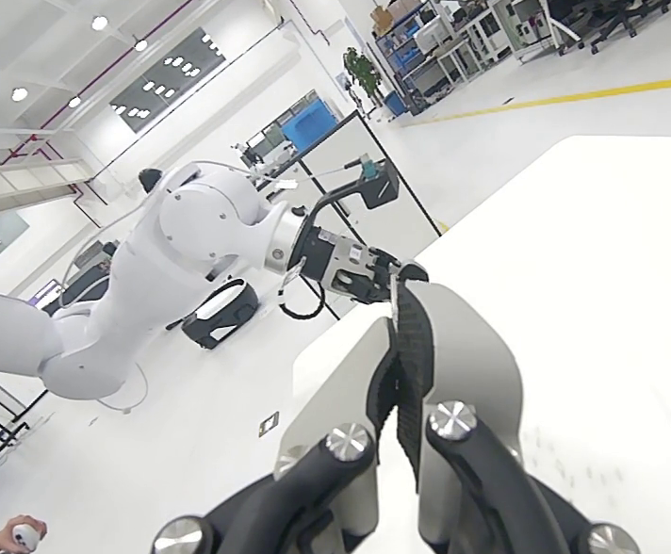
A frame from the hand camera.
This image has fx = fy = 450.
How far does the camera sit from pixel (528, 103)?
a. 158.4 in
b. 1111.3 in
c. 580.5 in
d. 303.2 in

a

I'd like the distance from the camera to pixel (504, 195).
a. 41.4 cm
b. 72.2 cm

b

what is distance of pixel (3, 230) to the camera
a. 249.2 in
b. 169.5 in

a

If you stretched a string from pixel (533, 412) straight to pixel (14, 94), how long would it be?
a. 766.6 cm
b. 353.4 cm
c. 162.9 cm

a

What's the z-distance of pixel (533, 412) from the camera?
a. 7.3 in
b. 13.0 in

b

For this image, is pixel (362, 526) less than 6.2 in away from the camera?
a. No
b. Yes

b

